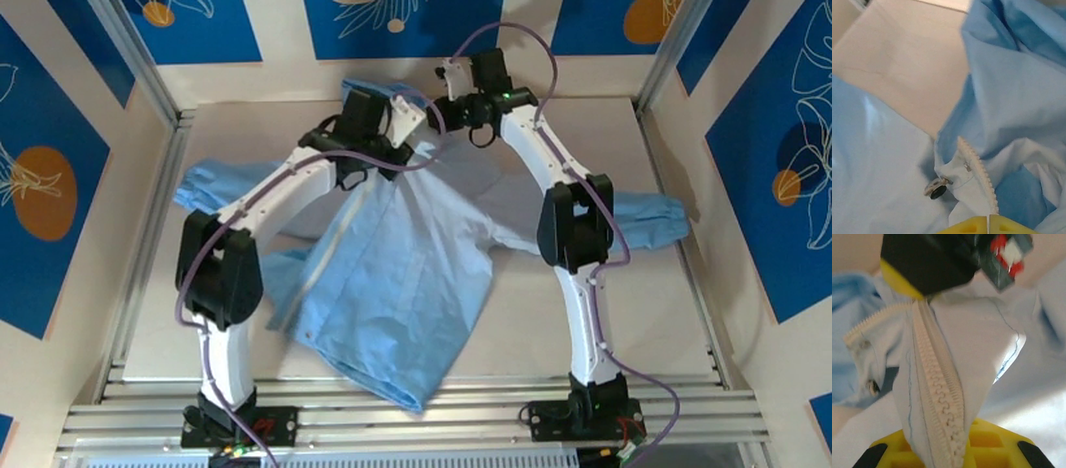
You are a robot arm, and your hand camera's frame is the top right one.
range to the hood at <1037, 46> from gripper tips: 21 cm
